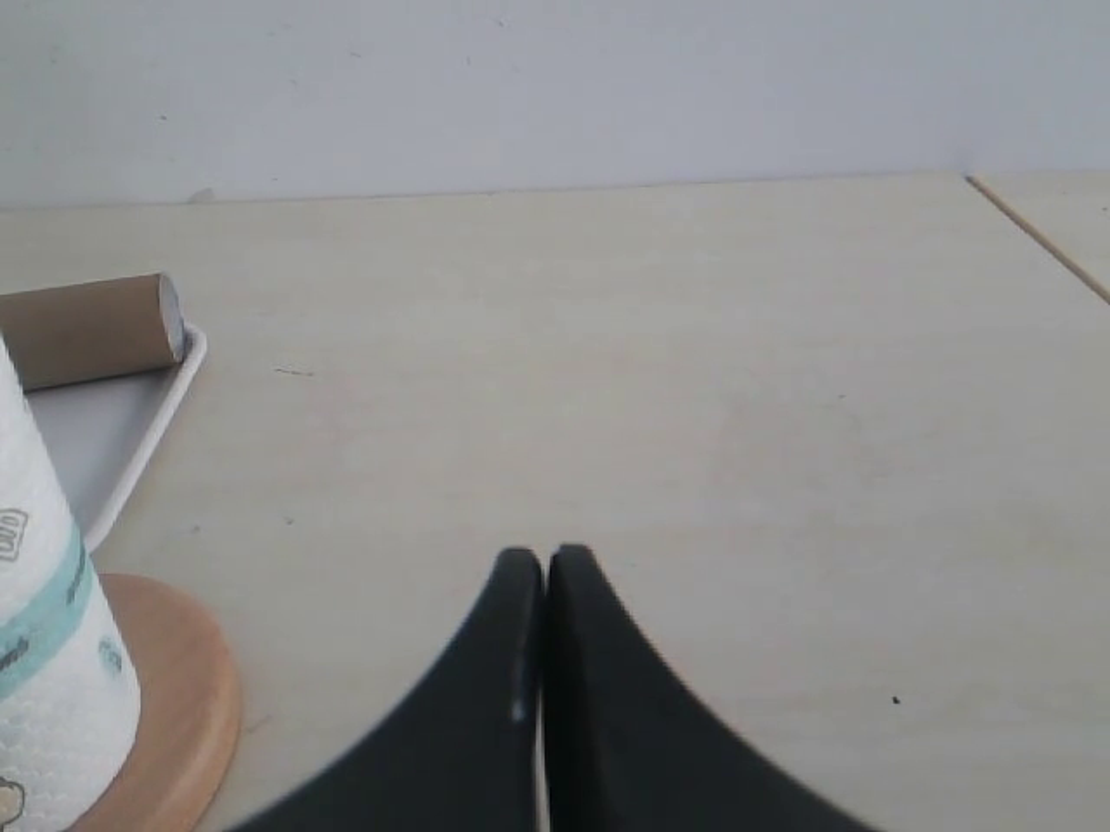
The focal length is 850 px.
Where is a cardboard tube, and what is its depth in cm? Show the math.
Location: (110, 328)
Endpoints: (85, 282), (99, 378)
Apparent size = sqrt((99 - 85)**2 + (378 - 282)**2) = 97 px
Physical size ~ 5.0 cm
Depth = focal length * physical size / apparent size = 850 * 5.0 / 97 = 43.8 cm
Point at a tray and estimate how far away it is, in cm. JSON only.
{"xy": [101, 429], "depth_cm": 42.4}
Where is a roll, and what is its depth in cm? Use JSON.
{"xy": [66, 675], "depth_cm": 21.9}
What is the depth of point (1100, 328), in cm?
48.3
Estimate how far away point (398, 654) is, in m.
0.310
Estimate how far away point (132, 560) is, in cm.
35.1
